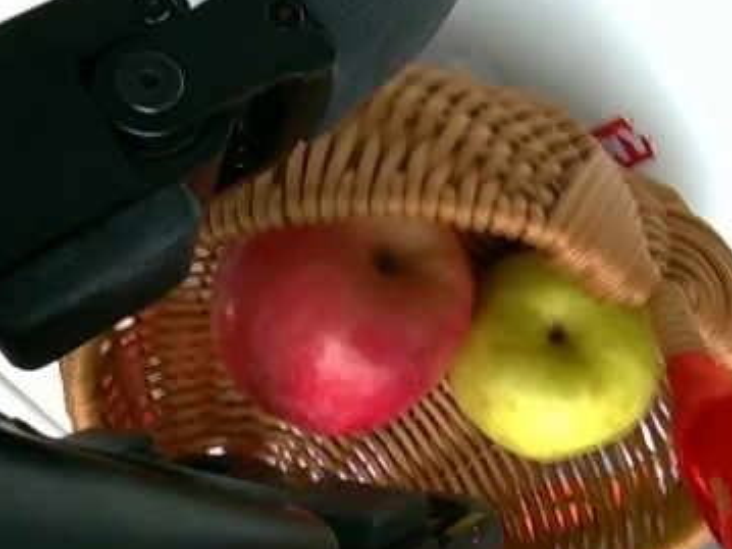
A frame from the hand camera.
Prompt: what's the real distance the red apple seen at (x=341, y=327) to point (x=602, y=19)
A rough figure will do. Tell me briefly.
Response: Close to 11 cm.

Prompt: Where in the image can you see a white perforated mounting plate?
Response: I don't see the white perforated mounting plate anywhere in the frame.

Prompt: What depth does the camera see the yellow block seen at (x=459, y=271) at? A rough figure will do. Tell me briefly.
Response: I can't find the yellow block in this picture.

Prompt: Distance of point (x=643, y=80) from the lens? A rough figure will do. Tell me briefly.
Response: The depth is 24 cm.

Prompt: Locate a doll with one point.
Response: I'd need a view that shows the doll, and this one doesn't.

